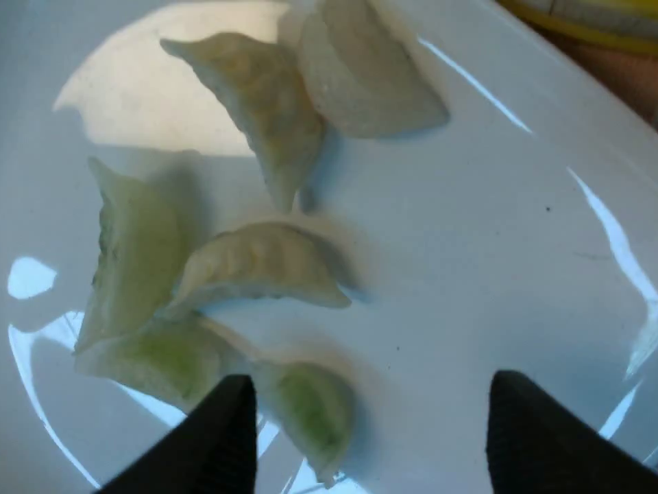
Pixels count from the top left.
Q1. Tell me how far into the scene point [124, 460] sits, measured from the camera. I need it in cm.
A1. 23

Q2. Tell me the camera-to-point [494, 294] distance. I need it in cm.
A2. 18

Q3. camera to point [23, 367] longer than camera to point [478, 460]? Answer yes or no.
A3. Yes.

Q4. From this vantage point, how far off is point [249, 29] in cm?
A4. 19

